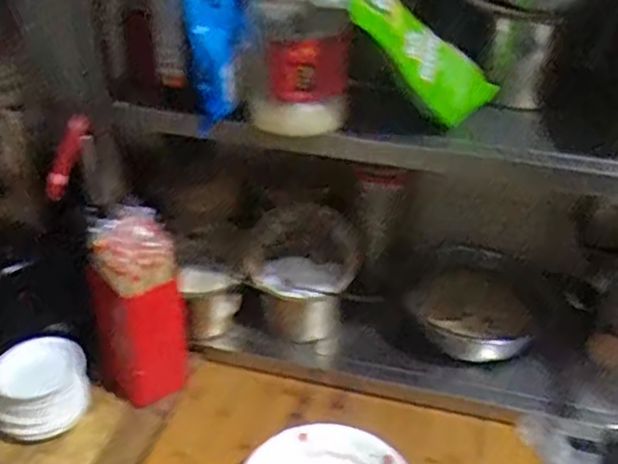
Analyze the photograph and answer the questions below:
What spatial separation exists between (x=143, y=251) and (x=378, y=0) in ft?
1.173

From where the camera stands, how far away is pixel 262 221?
94.3 cm

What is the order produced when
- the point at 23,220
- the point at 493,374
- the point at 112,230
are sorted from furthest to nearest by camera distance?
the point at 23,220 → the point at 493,374 → the point at 112,230

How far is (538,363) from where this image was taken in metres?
0.920

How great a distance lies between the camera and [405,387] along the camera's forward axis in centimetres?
87.3

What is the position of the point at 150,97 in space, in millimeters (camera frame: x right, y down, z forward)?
(-195, -165, 845)

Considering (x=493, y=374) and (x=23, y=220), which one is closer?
(x=493, y=374)

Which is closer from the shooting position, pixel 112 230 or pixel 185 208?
pixel 112 230

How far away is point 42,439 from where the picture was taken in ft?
2.595

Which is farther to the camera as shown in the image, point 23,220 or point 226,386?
point 23,220

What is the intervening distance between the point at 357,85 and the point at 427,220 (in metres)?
0.259

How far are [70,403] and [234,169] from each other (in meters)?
0.354

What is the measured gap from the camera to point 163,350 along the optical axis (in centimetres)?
80.9

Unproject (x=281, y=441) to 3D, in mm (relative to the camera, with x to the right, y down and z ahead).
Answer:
(-31, 229, 761)

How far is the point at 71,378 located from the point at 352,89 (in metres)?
0.470

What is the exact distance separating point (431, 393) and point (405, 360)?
5.1 cm

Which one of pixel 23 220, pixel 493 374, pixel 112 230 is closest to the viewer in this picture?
pixel 112 230

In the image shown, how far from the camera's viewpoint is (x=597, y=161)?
0.695m

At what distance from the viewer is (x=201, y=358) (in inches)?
35.90

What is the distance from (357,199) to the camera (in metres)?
0.950

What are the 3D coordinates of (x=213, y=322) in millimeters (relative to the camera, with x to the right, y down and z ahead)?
(-127, 121, 928)

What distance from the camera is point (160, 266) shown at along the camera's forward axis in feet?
2.479

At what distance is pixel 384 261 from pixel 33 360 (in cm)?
50.4
